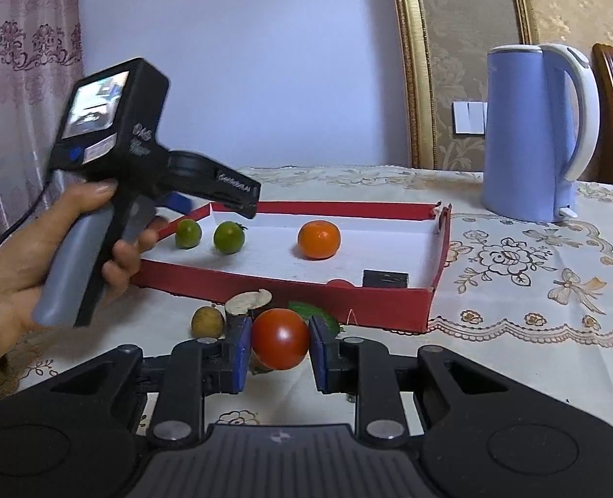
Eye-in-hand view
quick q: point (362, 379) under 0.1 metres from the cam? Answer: Yep.
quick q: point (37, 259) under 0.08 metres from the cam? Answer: Nope.
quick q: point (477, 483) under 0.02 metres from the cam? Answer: Nope.
